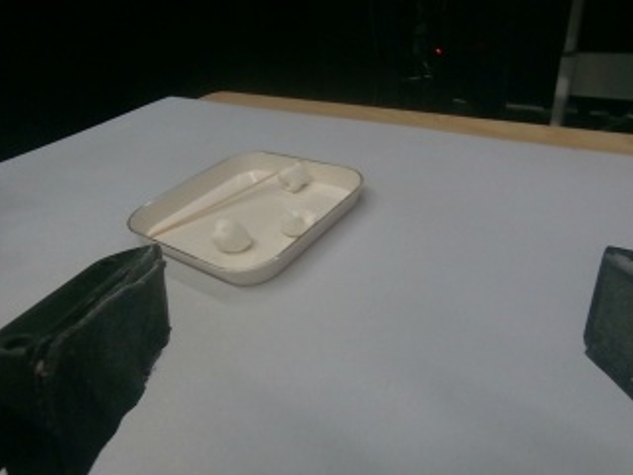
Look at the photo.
Input: What distance separates the tray at pixel x=238, y=276 from the camera? Reply in plain English.
Output: Looks like 271 mm.
Input: Please tell me whether pixel x=226, y=276 or pixel x=157, y=442 is farther from the camera. Reply in plain English.
Output: pixel x=226, y=276
Input: Looking at this photo, what's the depth of pixel x=424, y=333? Reply in plain English.
Output: Roughly 227 mm from the viewpoint.
Input: Which is closest to the camera between pixel x=22, y=66 and pixel x=562, y=315? Reply in plain English.
Output: Pixel x=562, y=315, I think.
Input: What depth does the camera see pixel x=32, y=230 at? Reply in plain English.
Output: The depth is 389 mm.
Input: please estimate depth for pixel x=214, y=333
Reply in plain English.
Output: The camera is 250 mm from pixel x=214, y=333.
